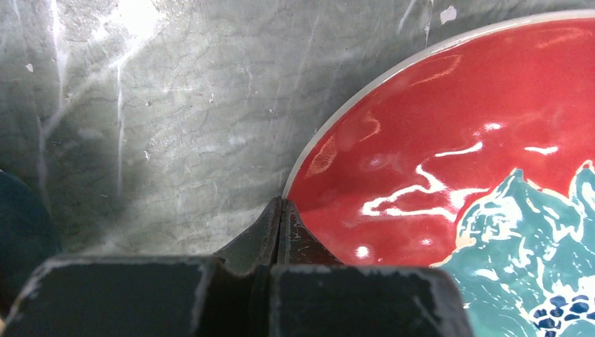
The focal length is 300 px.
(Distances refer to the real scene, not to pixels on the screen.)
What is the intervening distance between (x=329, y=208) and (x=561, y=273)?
0.439 ft

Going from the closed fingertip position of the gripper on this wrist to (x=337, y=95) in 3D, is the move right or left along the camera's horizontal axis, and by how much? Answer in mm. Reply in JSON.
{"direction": "right", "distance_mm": 24}

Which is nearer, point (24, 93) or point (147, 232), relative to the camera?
point (24, 93)

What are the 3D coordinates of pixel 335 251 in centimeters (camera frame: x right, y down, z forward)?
(2.0, 4.2, 15.7)

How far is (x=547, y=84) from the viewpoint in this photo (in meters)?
0.132

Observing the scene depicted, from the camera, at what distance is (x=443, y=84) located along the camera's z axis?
0.434ft

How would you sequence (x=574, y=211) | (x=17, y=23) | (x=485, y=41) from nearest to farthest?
(x=17, y=23) < (x=485, y=41) < (x=574, y=211)

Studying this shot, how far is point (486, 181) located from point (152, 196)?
16.1 centimetres

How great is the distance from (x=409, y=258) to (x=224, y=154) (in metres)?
0.109

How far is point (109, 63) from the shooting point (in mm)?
113

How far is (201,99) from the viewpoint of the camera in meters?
0.126

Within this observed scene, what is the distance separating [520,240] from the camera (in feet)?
0.513

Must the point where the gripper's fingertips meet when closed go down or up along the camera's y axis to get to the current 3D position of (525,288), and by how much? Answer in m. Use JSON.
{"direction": "down", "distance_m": 0.048}

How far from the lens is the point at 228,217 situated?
0.156 meters

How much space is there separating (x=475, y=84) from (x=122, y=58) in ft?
0.478

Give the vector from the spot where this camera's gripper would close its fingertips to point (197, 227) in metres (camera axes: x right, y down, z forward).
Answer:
(-0.045, 0.012, 0.007)

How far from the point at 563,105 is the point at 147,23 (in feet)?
0.584

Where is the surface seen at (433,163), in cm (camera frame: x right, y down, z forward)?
(6.6, -0.3, 14.4)

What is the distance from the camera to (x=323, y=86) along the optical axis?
0.432 ft

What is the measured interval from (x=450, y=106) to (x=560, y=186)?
0.073 m

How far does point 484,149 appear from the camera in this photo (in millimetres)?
142

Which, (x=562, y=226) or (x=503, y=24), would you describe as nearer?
(x=503, y=24)

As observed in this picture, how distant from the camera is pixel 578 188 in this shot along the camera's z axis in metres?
0.149

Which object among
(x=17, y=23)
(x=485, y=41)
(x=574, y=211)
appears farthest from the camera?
(x=574, y=211)

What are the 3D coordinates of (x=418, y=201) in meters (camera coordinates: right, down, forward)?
(0.061, 0.015, 0.150)

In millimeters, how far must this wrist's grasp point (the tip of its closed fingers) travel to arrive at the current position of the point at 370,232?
47

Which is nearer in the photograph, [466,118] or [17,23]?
[17,23]
